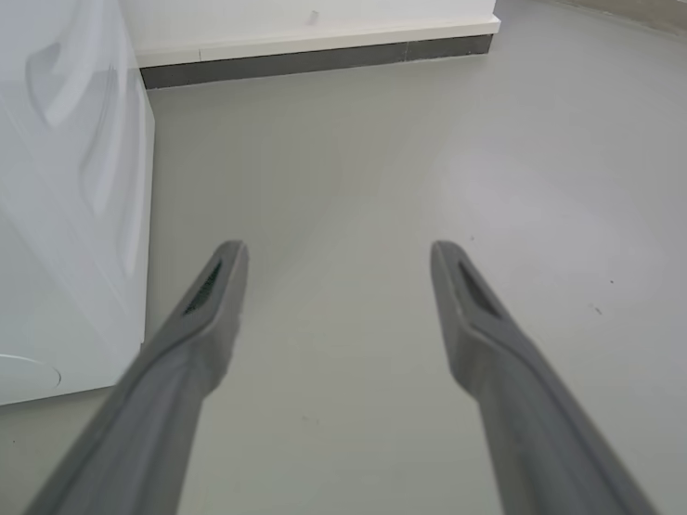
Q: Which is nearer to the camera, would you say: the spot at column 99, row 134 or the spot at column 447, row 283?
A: The spot at column 447, row 283
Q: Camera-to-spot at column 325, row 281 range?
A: 59.4 centimetres
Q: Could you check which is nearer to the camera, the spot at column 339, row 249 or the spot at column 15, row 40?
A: The spot at column 15, row 40
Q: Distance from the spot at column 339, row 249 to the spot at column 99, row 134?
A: 32.1 centimetres
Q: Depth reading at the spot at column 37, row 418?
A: 47.0 centimetres
